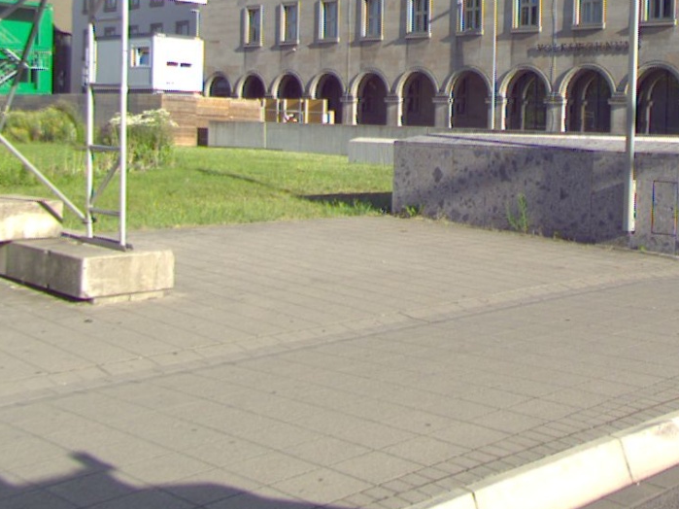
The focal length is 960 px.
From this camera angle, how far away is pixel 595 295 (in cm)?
824

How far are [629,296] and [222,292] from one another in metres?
3.42

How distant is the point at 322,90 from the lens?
61622mm

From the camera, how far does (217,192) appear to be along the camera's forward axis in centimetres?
1596

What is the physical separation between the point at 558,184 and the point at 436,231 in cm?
173

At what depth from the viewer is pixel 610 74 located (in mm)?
42482

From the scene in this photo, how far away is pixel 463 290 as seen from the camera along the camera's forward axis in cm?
836

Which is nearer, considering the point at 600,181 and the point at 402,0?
the point at 600,181

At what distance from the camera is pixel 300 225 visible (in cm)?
1233

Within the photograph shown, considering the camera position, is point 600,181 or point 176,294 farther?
point 600,181

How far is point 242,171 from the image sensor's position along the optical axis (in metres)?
19.2

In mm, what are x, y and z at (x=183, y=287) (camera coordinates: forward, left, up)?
(8083, 1258, -242)

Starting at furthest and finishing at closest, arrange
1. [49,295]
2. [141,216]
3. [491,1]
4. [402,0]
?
1. [402,0]
2. [491,1]
3. [141,216]
4. [49,295]

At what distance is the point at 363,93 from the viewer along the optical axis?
2324 inches

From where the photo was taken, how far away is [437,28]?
163ft

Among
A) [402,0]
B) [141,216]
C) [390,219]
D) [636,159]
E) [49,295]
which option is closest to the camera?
[49,295]

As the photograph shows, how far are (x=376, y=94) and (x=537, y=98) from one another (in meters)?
13.9

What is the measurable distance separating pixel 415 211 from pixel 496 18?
3497cm

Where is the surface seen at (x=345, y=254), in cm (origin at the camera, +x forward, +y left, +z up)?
(1007, -8, 1)

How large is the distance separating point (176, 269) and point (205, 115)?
4042 cm

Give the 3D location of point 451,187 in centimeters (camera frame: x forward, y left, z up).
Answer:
(1374, -161, 92)

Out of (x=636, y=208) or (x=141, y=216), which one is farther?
(x=141, y=216)

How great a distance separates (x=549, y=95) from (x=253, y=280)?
127ft
